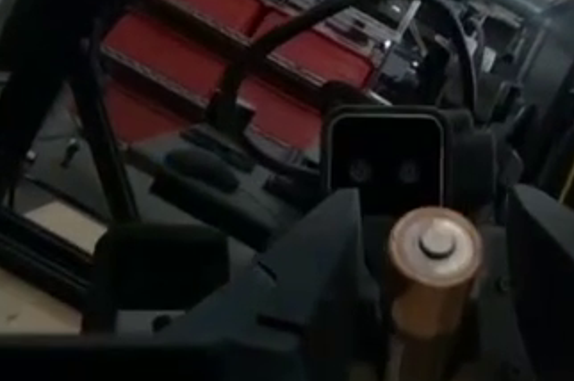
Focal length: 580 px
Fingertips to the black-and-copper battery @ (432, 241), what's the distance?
Looks like 12 mm.

